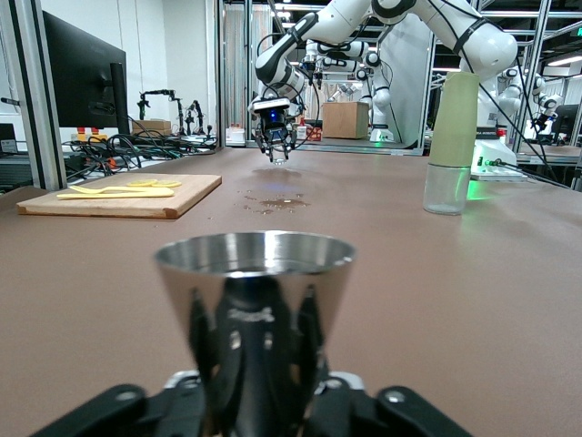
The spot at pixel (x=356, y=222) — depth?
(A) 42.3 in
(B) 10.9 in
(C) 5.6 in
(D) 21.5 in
(D)
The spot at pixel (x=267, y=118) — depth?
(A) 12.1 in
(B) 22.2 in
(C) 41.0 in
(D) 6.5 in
(C)
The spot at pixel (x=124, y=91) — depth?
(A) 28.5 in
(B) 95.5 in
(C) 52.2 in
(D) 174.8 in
(C)
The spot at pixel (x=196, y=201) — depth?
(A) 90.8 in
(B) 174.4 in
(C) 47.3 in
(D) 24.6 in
(D)
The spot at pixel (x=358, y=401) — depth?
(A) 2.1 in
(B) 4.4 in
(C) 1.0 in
(B)
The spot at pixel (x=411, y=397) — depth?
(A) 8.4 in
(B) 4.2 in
(B)
